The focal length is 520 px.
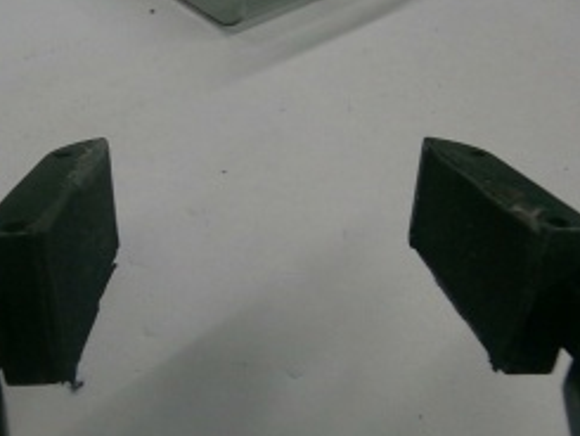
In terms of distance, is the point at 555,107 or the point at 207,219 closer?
the point at 207,219

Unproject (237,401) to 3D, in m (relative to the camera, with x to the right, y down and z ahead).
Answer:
(-0.012, 0.042, 0.118)

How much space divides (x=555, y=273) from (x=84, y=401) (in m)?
0.095

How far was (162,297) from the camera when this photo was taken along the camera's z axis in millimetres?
131

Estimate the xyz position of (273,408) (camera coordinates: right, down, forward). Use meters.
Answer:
(-0.004, 0.044, 0.118)

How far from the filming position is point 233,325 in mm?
130

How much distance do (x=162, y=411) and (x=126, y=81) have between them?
12.2 centimetres

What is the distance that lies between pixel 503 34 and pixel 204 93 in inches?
6.12

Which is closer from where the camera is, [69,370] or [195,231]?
[69,370]

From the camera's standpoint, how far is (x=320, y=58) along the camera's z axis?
0.709ft

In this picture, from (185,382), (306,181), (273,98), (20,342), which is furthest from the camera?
(273,98)

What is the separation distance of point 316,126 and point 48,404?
0.124m

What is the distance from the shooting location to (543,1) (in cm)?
28.8

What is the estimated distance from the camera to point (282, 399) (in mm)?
120

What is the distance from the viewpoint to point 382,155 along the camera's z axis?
18.2 centimetres

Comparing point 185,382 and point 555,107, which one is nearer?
point 185,382

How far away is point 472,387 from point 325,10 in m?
0.181

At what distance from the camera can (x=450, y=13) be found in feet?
0.861

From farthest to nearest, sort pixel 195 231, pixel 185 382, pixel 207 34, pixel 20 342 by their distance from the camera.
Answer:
1. pixel 207 34
2. pixel 195 231
3. pixel 185 382
4. pixel 20 342

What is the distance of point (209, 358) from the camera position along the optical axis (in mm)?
123

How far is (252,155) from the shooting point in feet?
0.561

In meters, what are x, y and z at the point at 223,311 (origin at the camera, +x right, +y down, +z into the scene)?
(-0.017, 0.024, 0.132)

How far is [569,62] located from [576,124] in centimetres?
4.9
